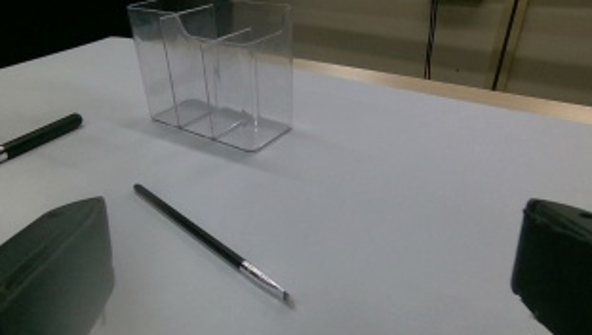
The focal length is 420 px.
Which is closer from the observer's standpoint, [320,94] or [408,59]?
[320,94]

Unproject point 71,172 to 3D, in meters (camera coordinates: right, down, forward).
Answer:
(-0.170, 0.004, 0.303)

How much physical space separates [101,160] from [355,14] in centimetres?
136.3

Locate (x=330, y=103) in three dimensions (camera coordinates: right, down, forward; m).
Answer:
(0.033, -0.062, 0.407)

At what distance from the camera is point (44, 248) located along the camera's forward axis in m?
0.063

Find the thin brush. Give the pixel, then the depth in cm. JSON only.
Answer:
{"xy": [210, 240], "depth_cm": 22.9}

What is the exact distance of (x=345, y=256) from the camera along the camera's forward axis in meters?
0.226

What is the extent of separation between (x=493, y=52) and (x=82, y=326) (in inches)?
59.40

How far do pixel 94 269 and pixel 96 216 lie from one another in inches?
0.40

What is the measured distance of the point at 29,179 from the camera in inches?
11.59

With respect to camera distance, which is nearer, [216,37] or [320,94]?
[216,37]

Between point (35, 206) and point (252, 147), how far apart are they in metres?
0.157

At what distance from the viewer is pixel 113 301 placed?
199 millimetres

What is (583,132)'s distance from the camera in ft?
1.137

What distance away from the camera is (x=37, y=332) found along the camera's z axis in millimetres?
59

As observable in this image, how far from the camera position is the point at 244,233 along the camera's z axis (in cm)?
24.2

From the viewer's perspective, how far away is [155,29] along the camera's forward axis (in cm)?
32.2

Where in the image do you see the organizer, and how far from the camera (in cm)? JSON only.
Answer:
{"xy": [214, 71], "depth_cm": 30.5}

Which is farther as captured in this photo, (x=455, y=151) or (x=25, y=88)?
(x=25, y=88)
